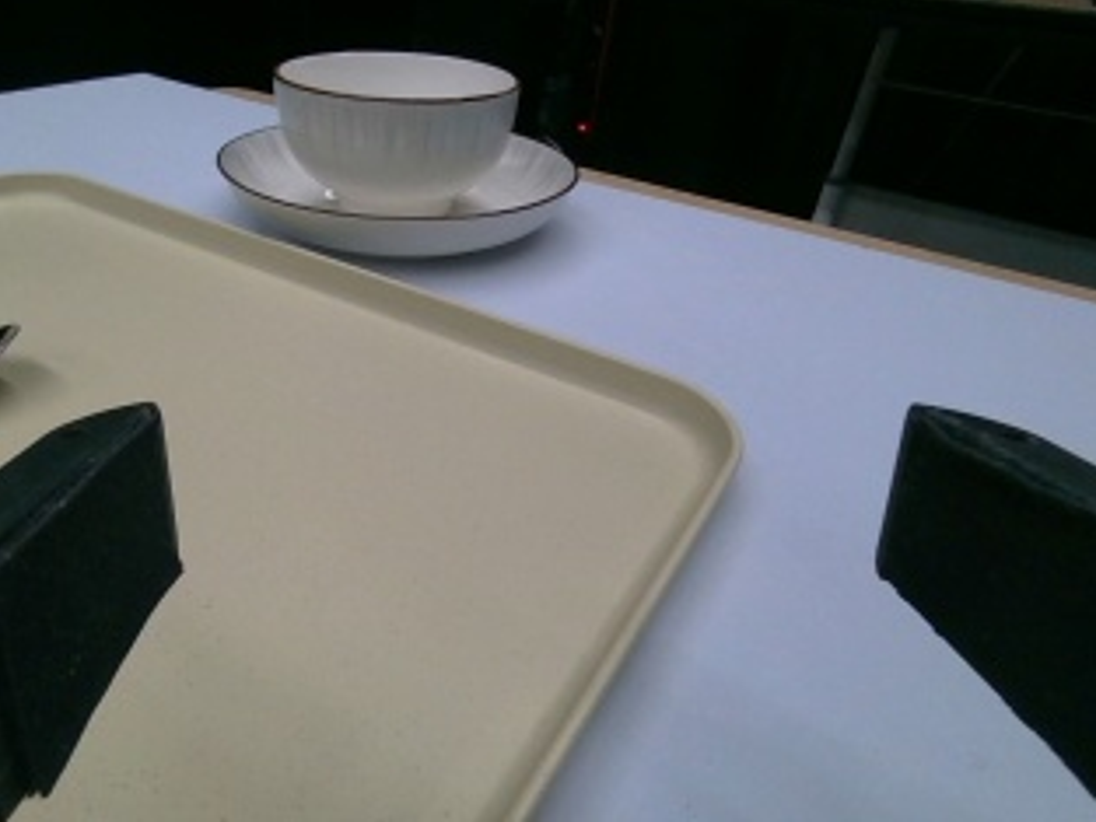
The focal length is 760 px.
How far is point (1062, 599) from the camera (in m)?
0.07
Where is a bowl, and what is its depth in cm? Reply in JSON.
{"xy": [393, 117], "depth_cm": 31.3}
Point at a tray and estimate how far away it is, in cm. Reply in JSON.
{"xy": [449, 480], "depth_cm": 21.6}
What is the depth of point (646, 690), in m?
0.17
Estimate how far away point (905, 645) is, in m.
0.18
